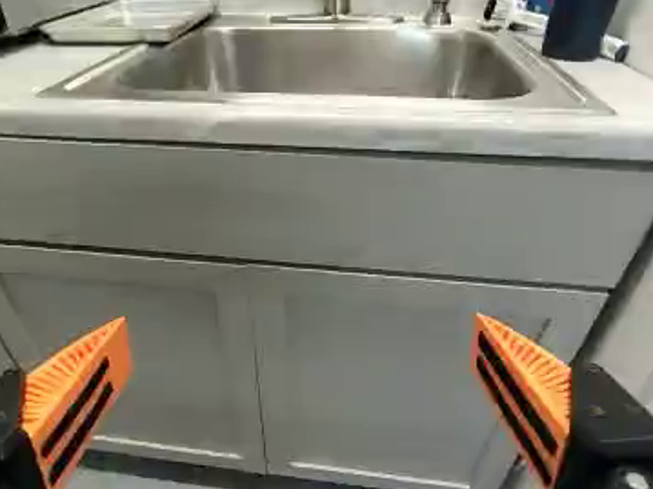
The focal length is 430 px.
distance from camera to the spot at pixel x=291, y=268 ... 22.1 in.
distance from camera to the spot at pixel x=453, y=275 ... 21.9 in.
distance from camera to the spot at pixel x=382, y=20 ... 32.2 in.
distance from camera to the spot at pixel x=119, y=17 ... 29.7 in.
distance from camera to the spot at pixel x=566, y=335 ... 24.1 in.
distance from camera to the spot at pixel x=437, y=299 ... 22.9 in.
